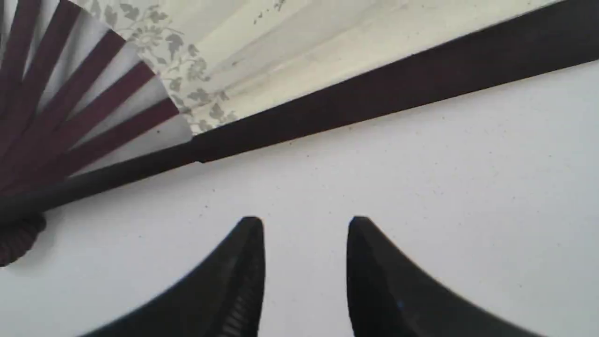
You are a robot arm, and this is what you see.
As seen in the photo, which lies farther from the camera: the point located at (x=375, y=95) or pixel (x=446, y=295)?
The point located at (x=375, y=95).
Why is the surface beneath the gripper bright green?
The surface isn't green; it's a plain whitish colour.
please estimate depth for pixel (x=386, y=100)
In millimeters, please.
~189 mm.
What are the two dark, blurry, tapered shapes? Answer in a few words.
The gripper's fingers
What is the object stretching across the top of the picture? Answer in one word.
Fan
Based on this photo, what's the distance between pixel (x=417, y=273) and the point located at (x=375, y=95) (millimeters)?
~115 mm.
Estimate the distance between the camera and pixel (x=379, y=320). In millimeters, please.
~78 mm.
